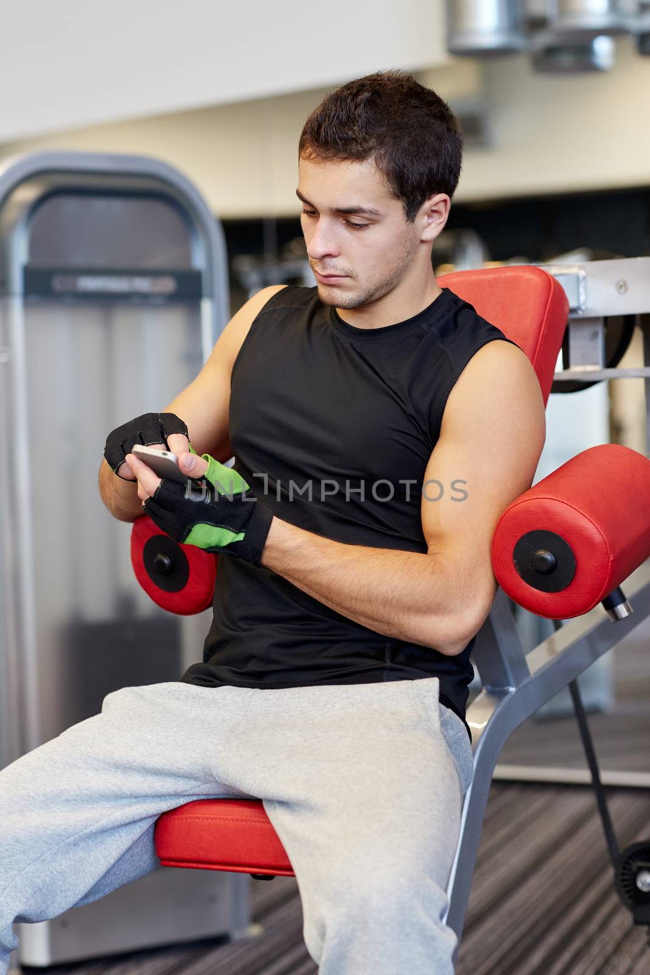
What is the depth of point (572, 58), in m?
3.50
